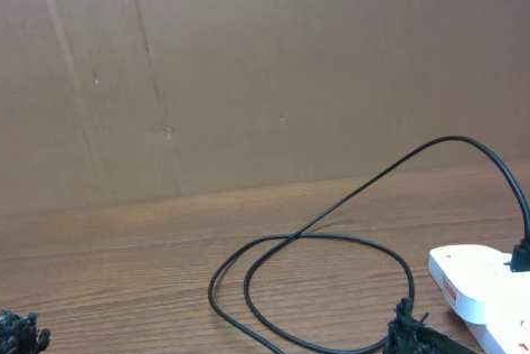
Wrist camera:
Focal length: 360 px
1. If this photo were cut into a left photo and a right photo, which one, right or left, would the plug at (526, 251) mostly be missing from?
left
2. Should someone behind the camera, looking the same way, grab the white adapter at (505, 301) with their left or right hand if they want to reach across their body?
left
